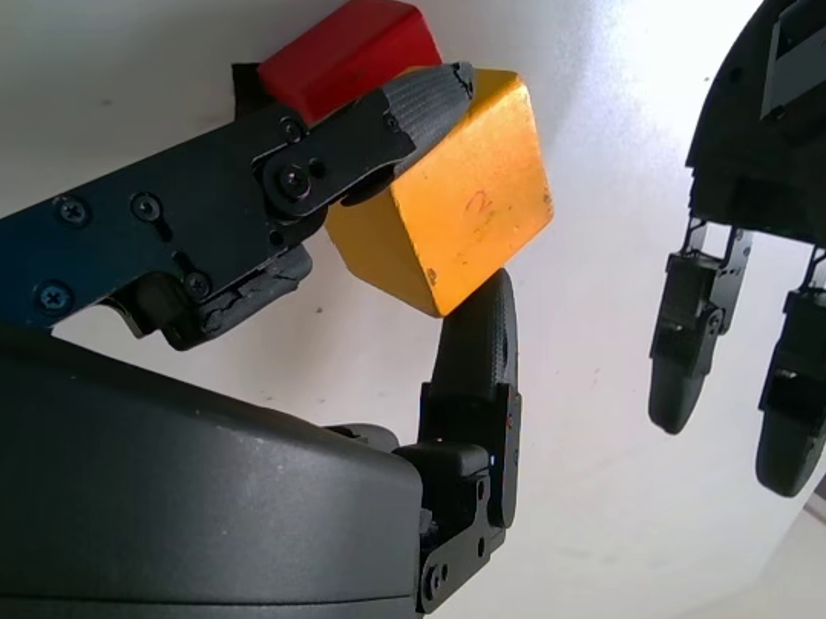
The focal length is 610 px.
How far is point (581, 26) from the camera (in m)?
0.260
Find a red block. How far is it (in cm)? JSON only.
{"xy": [345, 51], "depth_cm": 18.5}
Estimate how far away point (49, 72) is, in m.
0.193
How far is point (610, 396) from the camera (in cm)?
39.9
